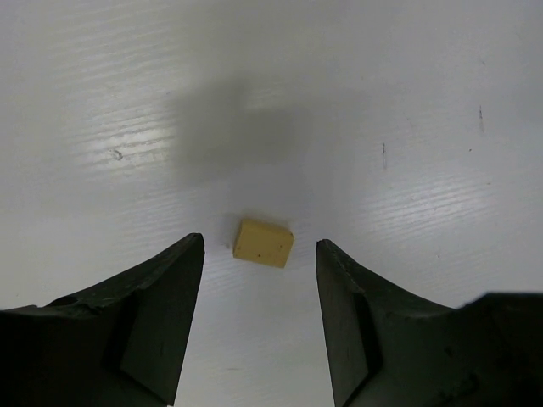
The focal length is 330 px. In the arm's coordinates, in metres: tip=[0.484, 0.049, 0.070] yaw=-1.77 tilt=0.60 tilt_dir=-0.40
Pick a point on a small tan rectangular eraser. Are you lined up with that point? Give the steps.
Small tan rectangular eraser: at (265, 243)
Spot straight below the gripper: (249, 206)
Offset right in the picture ≈ 0.008 m
Offset up in the picture ≈ -0.021 m
Picture right, in the arm's axes = (cos(yaw), sin(yaw)) = (cos(-1.77), sin(-1.77)) = (-0.198, -0.980)
Picture up, in the arm's axes = (-sin(yaw), cos(yaw)) = (0.980, -0.198)
Move = offset right · picture right + offset up · picture up = 0.008 · (-0.198, -0.980) + (-0.021) · (0.980, -0.198) = (-0.022, -0.004) m
Target = tip + move = (0.484, 0.049) + (-0.022, -0.004) = (0.462, 0.045) m
Length of the move = √((-0.022)² + (-0.004)²) = 0.022 m
Lined up (within 0.02 m)? 0.022 ≥ 0.02, so no
